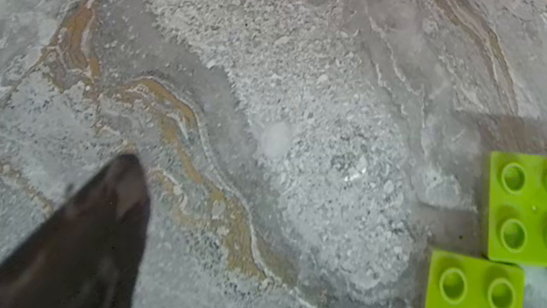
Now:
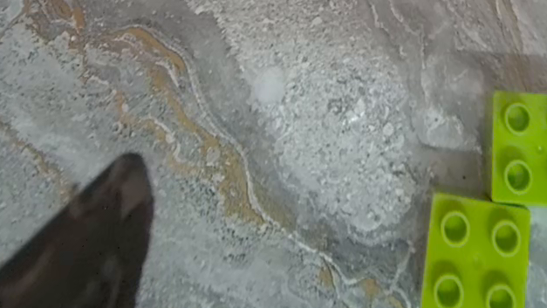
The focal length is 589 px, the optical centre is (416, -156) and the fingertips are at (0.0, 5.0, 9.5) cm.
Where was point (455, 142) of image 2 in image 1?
[453, 201]
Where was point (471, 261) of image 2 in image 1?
out of view
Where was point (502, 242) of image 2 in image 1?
[497, 300]
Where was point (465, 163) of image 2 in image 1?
[462, 222]
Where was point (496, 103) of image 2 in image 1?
[493, 162]
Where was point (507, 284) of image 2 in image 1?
out of view
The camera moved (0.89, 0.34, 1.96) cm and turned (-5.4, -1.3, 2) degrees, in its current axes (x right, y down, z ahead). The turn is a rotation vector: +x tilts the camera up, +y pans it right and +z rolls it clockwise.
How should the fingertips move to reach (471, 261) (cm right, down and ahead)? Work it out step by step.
Same point in image 1: out of view, so can't triangulate
Estimated depth ≈ 18.5 cm
Right of the camera ≈ 1.7 cm
Down from the camera ≈ 12.3 cm
From the fingertips = (right, down, depth) - fingertips = (1.7, 12.3, 18.5) - (0.0, 5.0, 9.5) = (1.7, 7.3, 9.0) cm
Between the fingers? no
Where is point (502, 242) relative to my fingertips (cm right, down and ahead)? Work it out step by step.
Same point in image 1: (497, 300)
Lens distortion: small
Without the rotation = (497, 300) rotated by (5.4, 1.3, -2) degrees = (519, 215)
Parallax in y = 215 - 242 = -27 px
Pixels from centre = 215 - (-156) = 371 px
Depth = (focal length × move down - pixels from centre × move ahead) / parallax = (589 × 0.34 - 371 × 1.96) / (-27) = (200.26 - 727.16) / (-27) = -526.9 / (-27) = 19.5 cm
Right of the camera ≈ 2.9 cm
Down from the camera ≈ 12.4 cm
From the fingertips = (right, down, depth) - fingertips = (2.9, 12.4, 19.5) - (0.0, 5.0, 9.5) = (2.9, 7.4, 10.0) cm
Between the fingers? no
